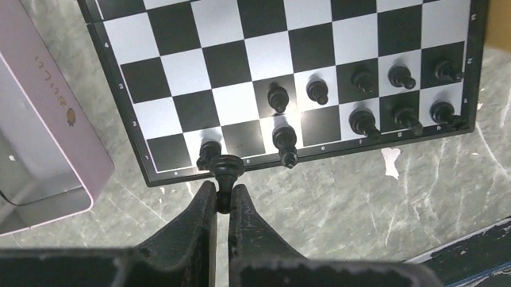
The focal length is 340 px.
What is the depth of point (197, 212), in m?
0.10
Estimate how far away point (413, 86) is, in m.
0.24
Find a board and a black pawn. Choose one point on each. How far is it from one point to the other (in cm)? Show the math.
Board: at (216, 24), depth: about 24.2 cm
Black pawn: at (400, 77), depth: about 25.1 cm
Offset in the image plane: about 13.9 cm
Depth offset = 25.1 - 24.2 = 0.9 cm
Straight-line distance = sqrt(offset in the image plane^2 + depth offset^2) = sqrt(13.9^2 + 0.9^2) = 13.9 cm
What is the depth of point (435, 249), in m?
0.36
